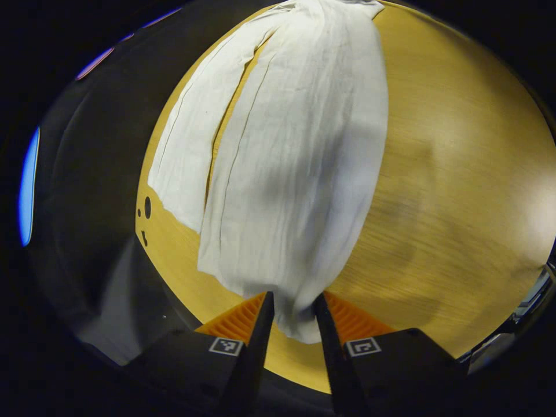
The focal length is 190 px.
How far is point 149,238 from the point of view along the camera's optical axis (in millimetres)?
368

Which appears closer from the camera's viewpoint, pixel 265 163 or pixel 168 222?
pixel 265 163

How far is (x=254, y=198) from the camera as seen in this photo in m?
0.16

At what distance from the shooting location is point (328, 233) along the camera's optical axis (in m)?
0.12

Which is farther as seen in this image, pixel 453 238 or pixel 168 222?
pixel 168 222

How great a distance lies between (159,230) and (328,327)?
14.34 inches

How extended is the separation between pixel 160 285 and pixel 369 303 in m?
0.62

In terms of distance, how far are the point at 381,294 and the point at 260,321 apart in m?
0.08

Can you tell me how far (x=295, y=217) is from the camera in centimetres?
13.4

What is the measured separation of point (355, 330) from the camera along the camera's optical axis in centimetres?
6.4

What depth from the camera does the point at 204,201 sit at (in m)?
0.22

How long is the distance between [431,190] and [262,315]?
5.28 inches

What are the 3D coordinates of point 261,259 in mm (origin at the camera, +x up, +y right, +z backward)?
(-49, -15, -153)

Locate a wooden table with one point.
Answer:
[458, 191]

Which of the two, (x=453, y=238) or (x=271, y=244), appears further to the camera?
(x=271, y=244)

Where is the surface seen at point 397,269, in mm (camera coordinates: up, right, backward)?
(-45, 78, -97)

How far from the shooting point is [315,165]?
0.12 m

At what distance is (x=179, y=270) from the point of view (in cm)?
27.9
